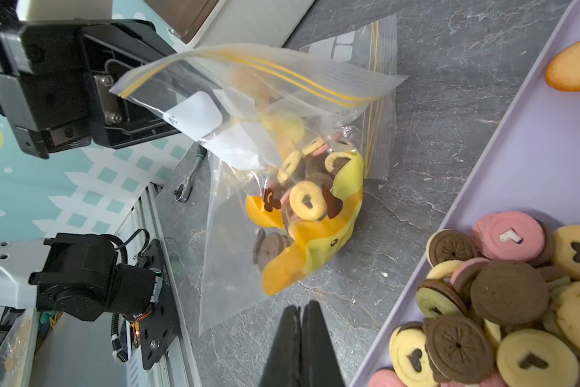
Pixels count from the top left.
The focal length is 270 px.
From the wrist camera view, how far is the lilac tray at 550,150 from the fingertips?
Answer: Distance from the fingertips to the lilac tray at 550,150: 20.8 cm.
